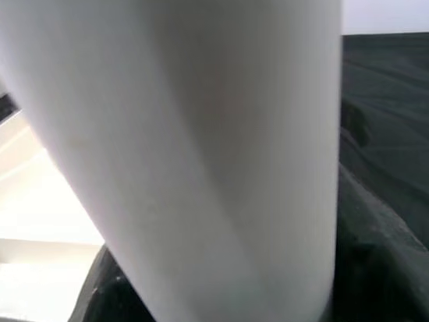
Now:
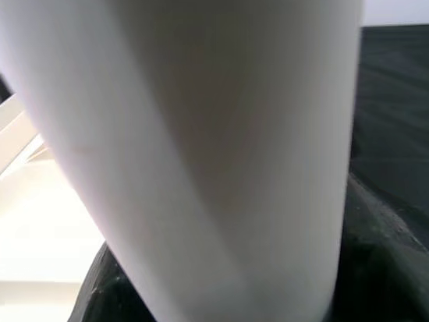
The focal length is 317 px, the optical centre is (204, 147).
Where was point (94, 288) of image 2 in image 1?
on the gripper
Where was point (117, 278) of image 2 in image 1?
on the gripper
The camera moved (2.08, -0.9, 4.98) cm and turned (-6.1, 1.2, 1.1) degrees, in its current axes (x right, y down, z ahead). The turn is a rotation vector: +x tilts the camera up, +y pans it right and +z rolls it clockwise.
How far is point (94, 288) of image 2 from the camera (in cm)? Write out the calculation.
Match in image 1: it moves with the camera, so can't triangulate
Estimated depth ≈ 6.2 cm
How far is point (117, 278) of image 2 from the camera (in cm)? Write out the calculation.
Match in image 1: it moves with the camera, so can't triangulate
Estimated depth ≈ 6.2 cm
